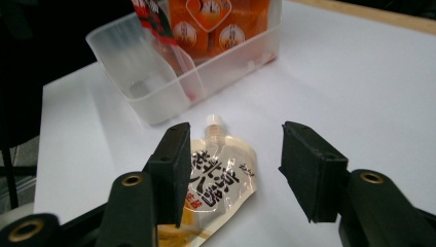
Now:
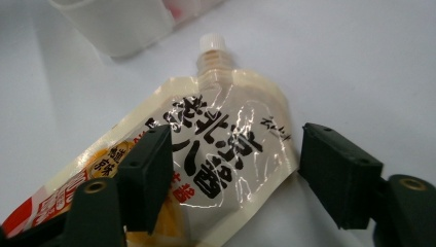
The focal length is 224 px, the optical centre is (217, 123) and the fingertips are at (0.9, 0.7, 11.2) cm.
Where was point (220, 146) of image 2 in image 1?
[216, 179]
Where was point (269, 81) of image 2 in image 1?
[246, 143]
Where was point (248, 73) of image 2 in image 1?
[234, 138]
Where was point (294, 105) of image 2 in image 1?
[260, 157]
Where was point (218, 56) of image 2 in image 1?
[217, 128]
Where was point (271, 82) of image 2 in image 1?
[247, 144]
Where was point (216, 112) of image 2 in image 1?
[215, 161]
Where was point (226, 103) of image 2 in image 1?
[221, 155]
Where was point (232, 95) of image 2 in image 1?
[224, 151]
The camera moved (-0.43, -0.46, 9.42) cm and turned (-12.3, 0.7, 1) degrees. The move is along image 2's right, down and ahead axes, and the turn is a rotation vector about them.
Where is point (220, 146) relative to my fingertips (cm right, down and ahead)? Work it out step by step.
In image 1: (216, 179)
Lens distortion: small
Corrected for the turn = (216, 179) rotated by (12.3, -0.7, -1) degrees = (214, 130)
Shift in y = 130 - 146 = -16 px
Pixels from centre = 130 - 123 = 7 px
Depth = (focal length * move down - pixels from centre * move ahead) / shift = (224 * (-0.46) - 7 * 9.42) / (-16) = (-103.04 - 65.94) / (-16) = -168.98 / (-16) = 10.6 cm
Right of the camera = (x - centre x) * depth / focal length = (220 - 217) * 10.6 / 224 = 0.1 cm
Down from the camera = (y - centre y) * depth / focal length = (146 - 123) * 10.6 / 224 = 1.1 cm
Offset = (right, down, depth) - fingertips = (0.1, 1.1, 10.6) - (0.9, 0.7, 11.2) = (-0.8, 0.4, -0.6) cm
Would the fingertips close on that exact spot? yes
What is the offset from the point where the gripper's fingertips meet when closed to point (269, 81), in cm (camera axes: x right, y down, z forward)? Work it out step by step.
In image 1: (246, 143)
Lens distortion: small
Corrected for the turn = (246, 143) rotated by (12.3, -0.7, -1) degrees = (243, 94)
Shift in x = 243 - 269 = -26 px
Pixels from centre = 243 - 217 = 26 px
Depth = (focal length * move right - pixels from centre * move ahead) / shift = (224 * (-0.43) - 26 * 9.42) / (-26) = (-96.32 - 244.92) / (-26) = -341.24 / (-26) = 13.1 cm
Right of the camera = (x - centre x) * depth / focal length = (269 - 217) * 13.1 / 224 = 3.0 cm
Down from the camera = (y - centre y) * depth / focal length = (81 - 123) * 13.1 / 224 = -2.5 cm
Offset = (right, down, depth) - fingertips = (3.0, -2.5, 13.1) - (0.9, 0.7, 11.2) = (2.1, -3.2, 1.9) cm
Would the fingertips close on that exact spot? no
